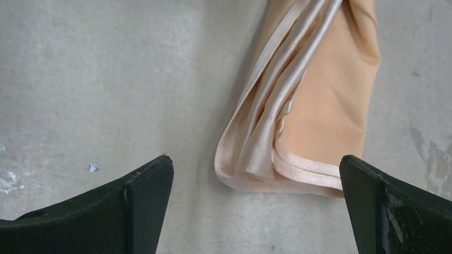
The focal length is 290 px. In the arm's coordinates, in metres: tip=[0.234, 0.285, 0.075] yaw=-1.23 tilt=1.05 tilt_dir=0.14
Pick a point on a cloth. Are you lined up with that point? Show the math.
Cloth: pixel (296, 127)
Where the gripper would land, going straight down: (231, 161)
Error right in the picture ≈ 0.054 m
Error up in the picture ≈ 0.026 m
Picture right, in the arm's axes = (cos(yaw), sin(yaw)) = (cos(-1.23), sin(-1.23)) = (0.334, -0.942)
Picture up, in the arm's axes = (-sin(yaw), cos(yaw)) = (0.942, 0.334)
Move = error right × picture right + error up × picture up = 0.054 × (0.334, -0.942) + 0.026 × (0.942, 0.334) = (0.043, -0.042) m
New position = tip + move = (0.234, 0.285) + (0.043, -0.042) = (0.277, 0.243) m
Length of the move = √(0.043² + (-0.042)²) = 0.060 m
Lined up (within 0.02 m)? 0.060 ≥ 0.02, so no
